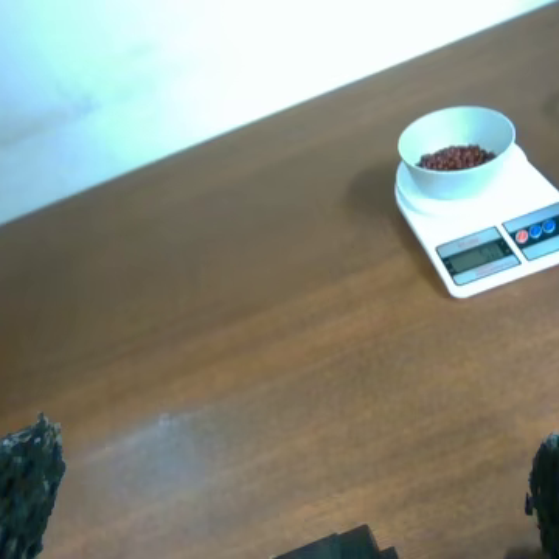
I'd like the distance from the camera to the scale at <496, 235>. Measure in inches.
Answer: About 20.4 in
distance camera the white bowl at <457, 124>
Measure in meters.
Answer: About 0.579 m
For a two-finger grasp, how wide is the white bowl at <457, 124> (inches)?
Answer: About 4.5 in
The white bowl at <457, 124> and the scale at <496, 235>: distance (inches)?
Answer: About 5.8 in
